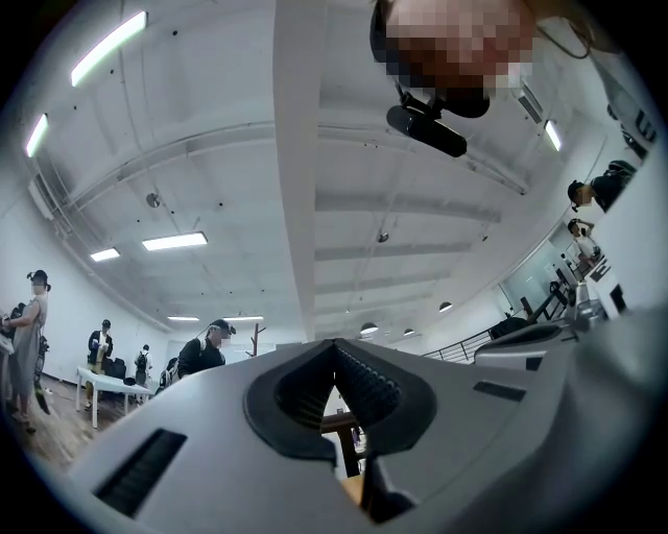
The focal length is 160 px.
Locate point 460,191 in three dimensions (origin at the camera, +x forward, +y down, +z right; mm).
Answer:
(2613, -1552, 2698)

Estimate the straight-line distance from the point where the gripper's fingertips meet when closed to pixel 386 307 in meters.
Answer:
7.169

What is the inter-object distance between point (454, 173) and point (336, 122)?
2362 mm

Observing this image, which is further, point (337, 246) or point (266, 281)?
point (266, 281)

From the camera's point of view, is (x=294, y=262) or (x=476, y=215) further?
(x=476, y=215)

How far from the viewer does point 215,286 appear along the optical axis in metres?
3.887

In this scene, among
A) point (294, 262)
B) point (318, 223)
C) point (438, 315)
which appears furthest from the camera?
point (438, 315)

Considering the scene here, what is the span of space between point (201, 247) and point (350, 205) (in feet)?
10.362

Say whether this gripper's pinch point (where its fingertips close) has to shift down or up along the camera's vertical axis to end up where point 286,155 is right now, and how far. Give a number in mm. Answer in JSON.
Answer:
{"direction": "up", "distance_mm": 621}

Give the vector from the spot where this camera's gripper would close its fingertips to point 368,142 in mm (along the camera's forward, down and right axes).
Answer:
(1557, -1596, 446)

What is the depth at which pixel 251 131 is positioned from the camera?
4.480 feet

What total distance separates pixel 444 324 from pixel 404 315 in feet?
6.273

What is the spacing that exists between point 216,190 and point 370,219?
2.729 meters

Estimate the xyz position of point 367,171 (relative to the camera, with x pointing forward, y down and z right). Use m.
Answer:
(2.203, -1.444, 0.542)

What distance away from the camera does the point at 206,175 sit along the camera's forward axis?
1.758 m

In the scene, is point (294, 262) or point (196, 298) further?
point (196, 298)

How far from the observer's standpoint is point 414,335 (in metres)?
7.045

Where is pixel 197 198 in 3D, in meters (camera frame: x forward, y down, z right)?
(1.994, -1.079, -2.197)

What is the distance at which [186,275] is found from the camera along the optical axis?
333.5 cm

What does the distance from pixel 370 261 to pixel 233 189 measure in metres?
3.391

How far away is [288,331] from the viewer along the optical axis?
5.104 m

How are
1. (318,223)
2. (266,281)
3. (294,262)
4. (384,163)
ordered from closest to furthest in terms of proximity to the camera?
1. (294,262)
2. (384,163)
3. (318,223)
4. (266,281)

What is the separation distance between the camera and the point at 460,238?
398.5cm

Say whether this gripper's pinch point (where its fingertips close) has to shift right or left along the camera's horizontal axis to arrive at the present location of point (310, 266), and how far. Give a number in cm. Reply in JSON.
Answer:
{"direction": "left", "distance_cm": 22.0}

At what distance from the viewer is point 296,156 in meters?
0.726

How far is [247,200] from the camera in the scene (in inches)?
89.62

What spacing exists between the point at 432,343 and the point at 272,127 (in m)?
9.001
